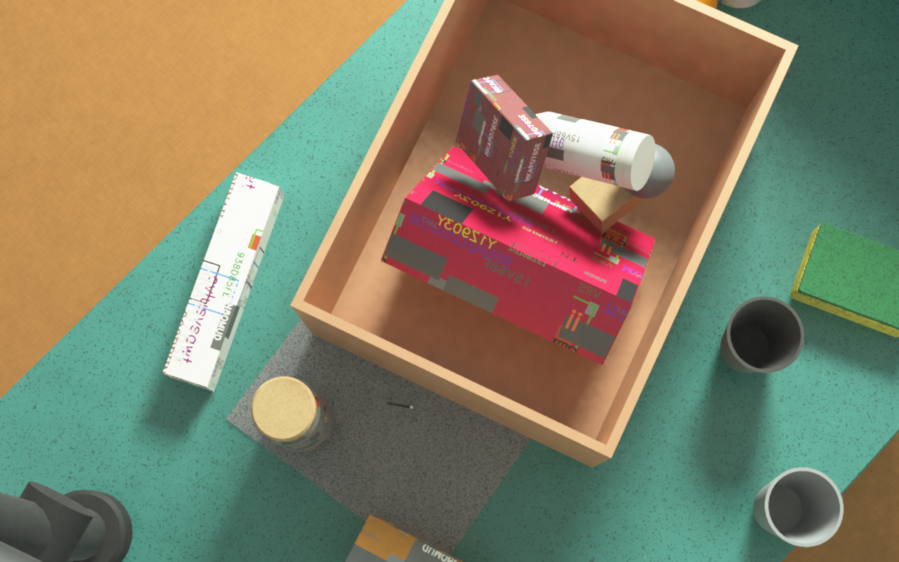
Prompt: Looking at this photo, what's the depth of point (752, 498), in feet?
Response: About 4.2 feet from the camera.

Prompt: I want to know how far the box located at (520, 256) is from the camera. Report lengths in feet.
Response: Maybe 3.8 feet.

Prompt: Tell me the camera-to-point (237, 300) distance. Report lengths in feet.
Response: It's about 4.2 feet away.

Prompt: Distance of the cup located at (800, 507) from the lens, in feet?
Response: That's 4.2 feet.

